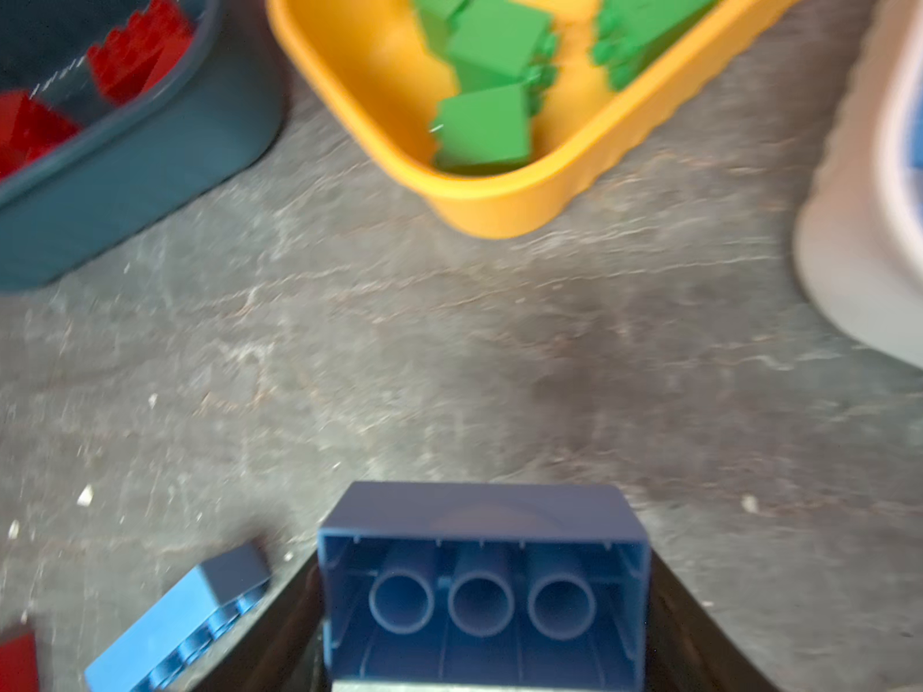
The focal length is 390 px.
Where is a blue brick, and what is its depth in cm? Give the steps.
Pixel: (221, 589)
Edges: (157, 602), (203, 652)
Size in the image = sqrt((203 - 157)^2 + (652 - 602)^2) = 68 px
Actual size ≈ 2.9 cm
Depth = focal length * actual size / size in the image = 390 * 2.9 / 68 = 16.6 cm
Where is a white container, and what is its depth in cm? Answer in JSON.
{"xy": [882, 277], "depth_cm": 11.9}
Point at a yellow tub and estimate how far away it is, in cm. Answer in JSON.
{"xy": [382, 82], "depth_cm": 21.5}
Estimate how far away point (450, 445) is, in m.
0.180
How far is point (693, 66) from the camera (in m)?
0.139
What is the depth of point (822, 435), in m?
0.155
